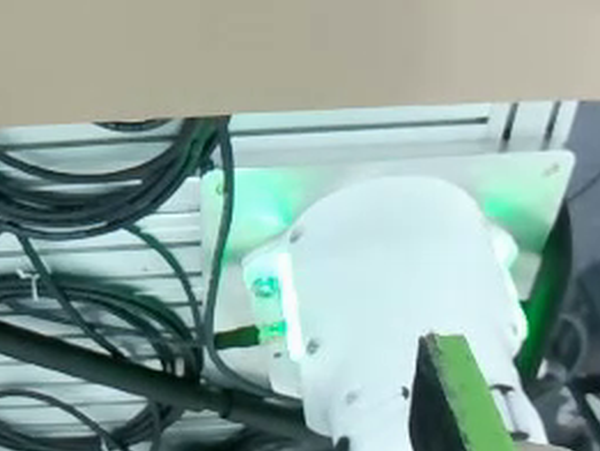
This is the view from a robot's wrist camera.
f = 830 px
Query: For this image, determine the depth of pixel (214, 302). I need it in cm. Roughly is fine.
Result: 57 cm
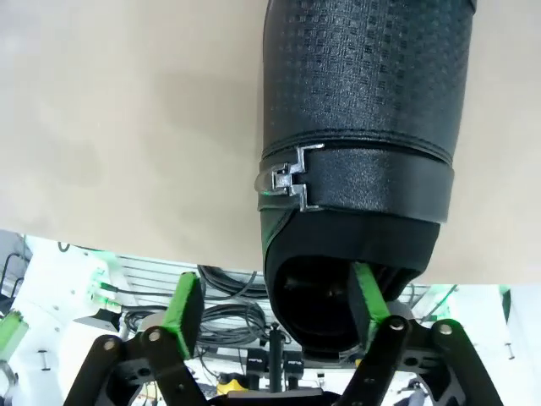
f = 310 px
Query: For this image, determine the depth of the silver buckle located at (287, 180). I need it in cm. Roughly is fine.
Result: 11 cm
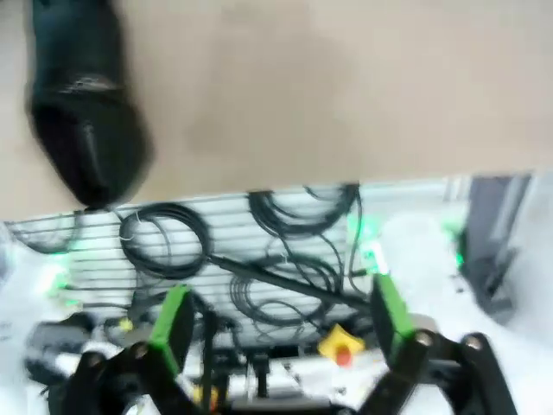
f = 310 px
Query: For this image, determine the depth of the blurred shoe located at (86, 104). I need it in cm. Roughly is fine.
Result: 21 cm
